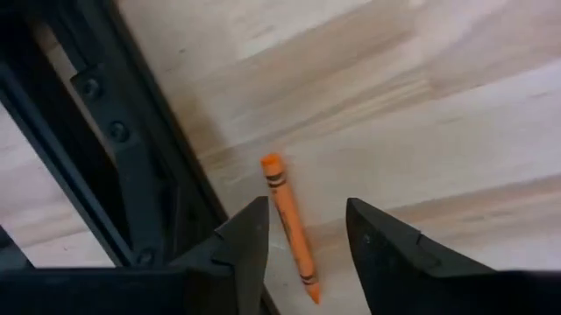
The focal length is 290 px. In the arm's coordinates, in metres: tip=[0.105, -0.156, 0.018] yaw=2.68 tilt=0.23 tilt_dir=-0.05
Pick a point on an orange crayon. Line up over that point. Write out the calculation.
Orange crayon: at (289, 224)
Going straight down, the gripper lands at: (317, 174)
Error right in the picture ≈ -0.012 m
Error up in the picture ≈ -0.026 m
Picture right, in the arm's axes = (cos(yaw), sin(yaw)) = (cos(2.68), sin(2.68)) = (-0.895, 0.445)
Picture up, in the arm's axes = (-sin(yaw), cos(yaw)) = (-0.445, -0.895)
Move = error right × picture right + error up × picture up = -0.012 × (-0.895, 0.445) + (-0.026) × (-0.445, -0.895) = (0.022, 0.018) m
Target = tip + move = (0.105, -0.156) + (0.022, 0.018) = (0.127, -0.138) m
Length of the move = √(0.022² + 0.018²) = 0.028 m
Lined up already (within 0.02 m)? 0.028 ≥ 0.02, so no
